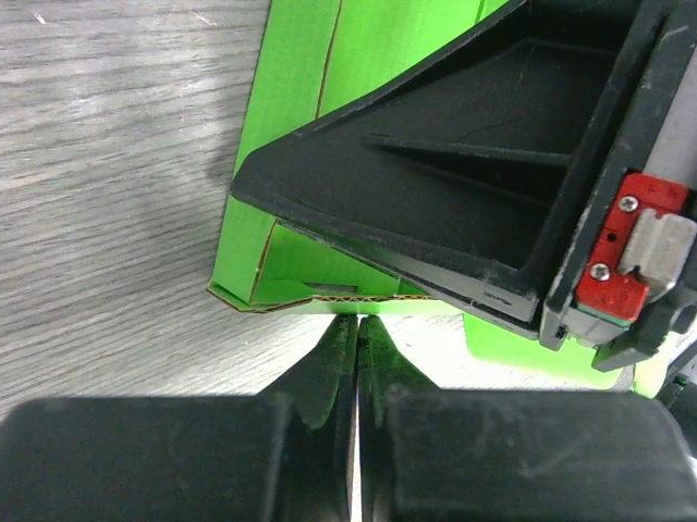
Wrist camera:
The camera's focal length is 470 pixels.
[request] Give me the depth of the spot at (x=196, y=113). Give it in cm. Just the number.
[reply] 12.2
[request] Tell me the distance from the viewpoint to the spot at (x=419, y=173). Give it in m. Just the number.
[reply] 0.100
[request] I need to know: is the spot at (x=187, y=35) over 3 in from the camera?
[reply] yes
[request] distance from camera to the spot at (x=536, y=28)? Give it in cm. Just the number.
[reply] 9.6
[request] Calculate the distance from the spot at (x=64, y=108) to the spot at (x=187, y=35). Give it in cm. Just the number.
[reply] 3.3
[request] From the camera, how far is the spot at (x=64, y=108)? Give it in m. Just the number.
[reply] 0.106
